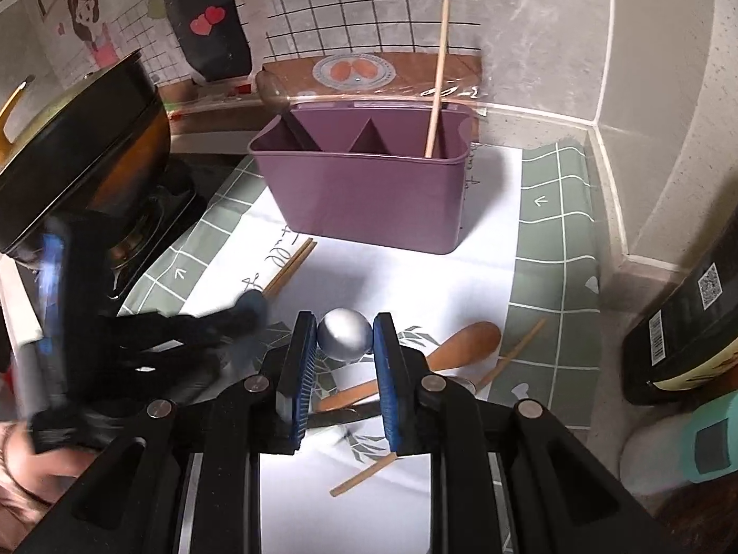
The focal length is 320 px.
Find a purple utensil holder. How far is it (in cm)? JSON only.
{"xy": [367, 191], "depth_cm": 25.9}
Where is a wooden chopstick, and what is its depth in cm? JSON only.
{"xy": [438, 80], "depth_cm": 24.6}
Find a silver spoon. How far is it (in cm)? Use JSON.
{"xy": [344, 333], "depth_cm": 11.4}
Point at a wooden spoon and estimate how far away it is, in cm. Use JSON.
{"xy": [451, 346], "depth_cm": 23.2}
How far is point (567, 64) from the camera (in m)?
0.255
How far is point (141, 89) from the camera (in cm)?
27.7
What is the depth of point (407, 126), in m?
0.283
